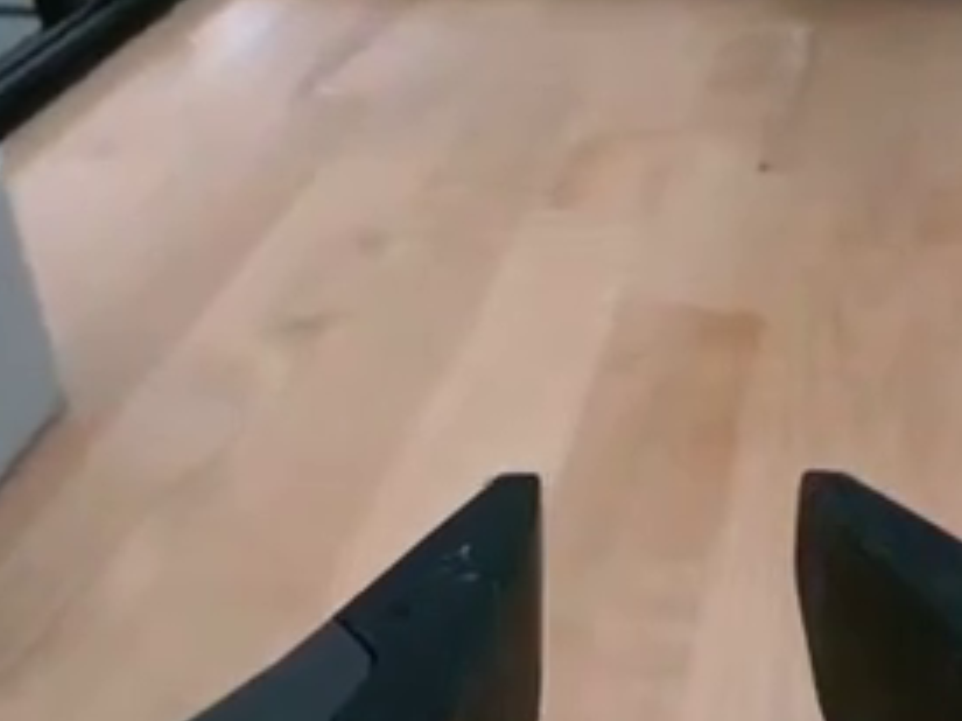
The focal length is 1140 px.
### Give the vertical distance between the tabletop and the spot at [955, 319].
0 millimetres

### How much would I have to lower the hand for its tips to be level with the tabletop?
145 millimetres

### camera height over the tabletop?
229 millimetres

